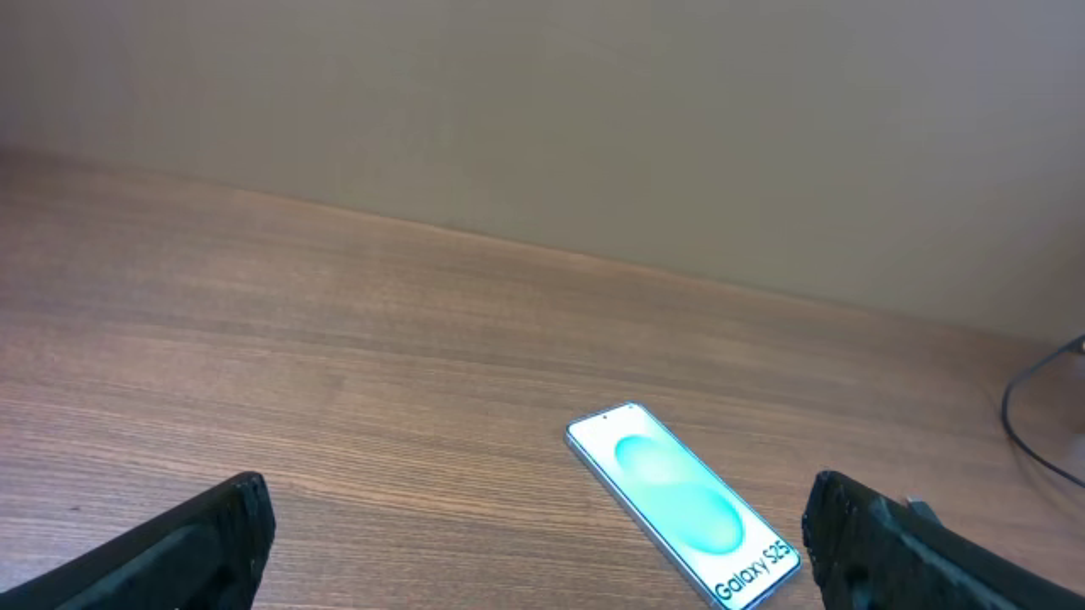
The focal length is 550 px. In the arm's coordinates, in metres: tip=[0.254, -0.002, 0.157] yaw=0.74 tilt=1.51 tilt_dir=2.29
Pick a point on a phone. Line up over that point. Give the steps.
Phone: at (689, 505)
Spot straight below the gripper: below the image
Offset right in the image ≈ 0.128 m
Offset up in the image ≈ 0.161 m
Image right, in the arm's axes = (cos(yaw), sin(yaw)) = (cos(0.74), sin(0.74)) = (0.738, 0.674)
Image up, in the arm's axes = (-sin(yaw), cos(yaw)) = (-0.674, 0.738)
Move = offset right × image right + offset up × image up = 0.128 × (0.738, 0.674) + 0.161 × (-0.674, 0.738) = (-0.014, 0.205) m
Goal = tip + move = (0.254, -0.002) + (-0.014, 0.205) = (0.240, 0.203) m
Length of the move = √((-0.014)² + 0.205²) = 0.205 m
Lined up to begin with (within 0.02 m)? 0.205 ≥ 0.02, so no
